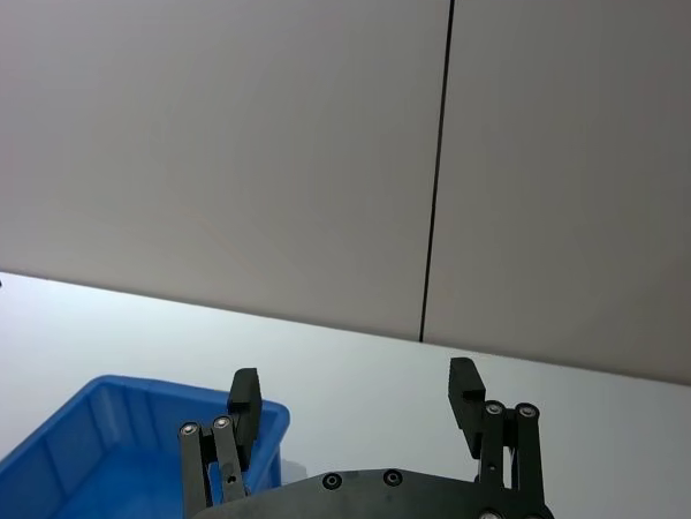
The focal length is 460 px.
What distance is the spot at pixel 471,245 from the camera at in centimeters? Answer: The spot at pixel 471,245 sits about 51.0 cm away.
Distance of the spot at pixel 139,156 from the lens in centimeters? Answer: The camera is 58.2 cm from the spot at pixel 139,156.
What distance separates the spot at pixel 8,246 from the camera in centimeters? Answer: The camera is 70.5 cm from the spot at pixel 8,246.
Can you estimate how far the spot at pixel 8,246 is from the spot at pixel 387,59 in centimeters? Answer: roughly 65.0 cm
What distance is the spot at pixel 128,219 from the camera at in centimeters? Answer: Close to 62.5 cm.
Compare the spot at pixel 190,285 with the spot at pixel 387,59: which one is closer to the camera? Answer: It's the spot at pixel 387,59.
